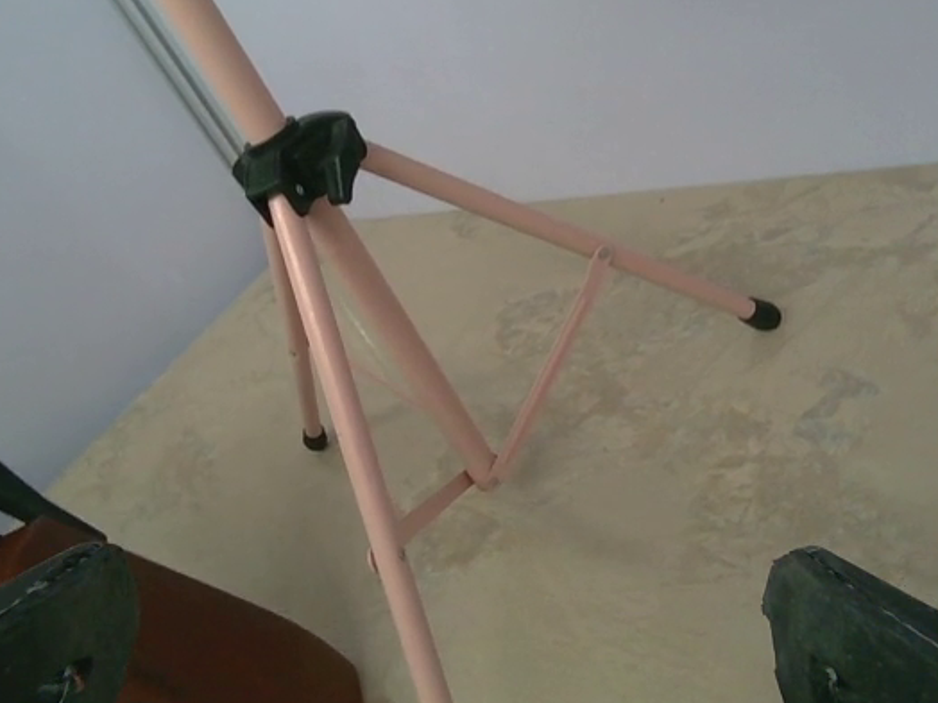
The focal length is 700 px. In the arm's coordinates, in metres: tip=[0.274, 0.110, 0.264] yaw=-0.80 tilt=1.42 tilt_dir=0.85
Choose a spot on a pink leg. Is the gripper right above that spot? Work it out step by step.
Pink leg: pixel (348, 415)
Where the gripper would land: below the image
Offset right in the image ≈ -0.084 m
Offset up in the image ≈ 0.150 m
Image right, in the arm's axes = (cos(yaw), sin(yaw)) = (cos(-0.80), sin(-0.80)) = (0.697, -0.717)
Image up, in the arm's axes = (-sin(yaw), cos(yaw)) = (0.717, 0.697)
Move = offset right × image right + offset up × image up = -0.084 × (0.697, -0.717) + 0.150 × (0.717, 0.697) = (0.049, 0.165) m
Goal = tip + move = (0.274, 0.110) + (0.049, 0.165) = (0.323, 0.275) m
Distance to move = √(0.049² + 0.165²) = 0.172 m
Lined up (within 0.02 m)? 0.172 ≥ 0.02, so no
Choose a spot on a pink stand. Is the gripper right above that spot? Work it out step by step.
Pink stand: pixel (351, 263)
Where the gripper would land: below the image
Offset right in the image ≈ -0.078 m
Offset up in the image ≈ 0.225 m
Image right, in the arm's axes = (cos(yaw), sin(yaw)) = (cos(-0.80), sin(-0.80)) = (0.697, -0.717)
Image up, in the arm's axes = (-sin(yaw), cos(yaw)) = (0.717, 0.697)
Move = offset right × image right + offset up × image up = -0.078 × (0.697, -0.717) + 0.225 × (0.717, 0.697) = (0.107, 0.213) m
Goal = tip + move = (0.274, 0.110) + (0.107, 0.213) = (0.381, 0.323) m
Distance to move = √(0.107² + 0.213²) = 0.238 m
Lined up (within 0.02 m)? 0.238 ≥ 0.02, so no
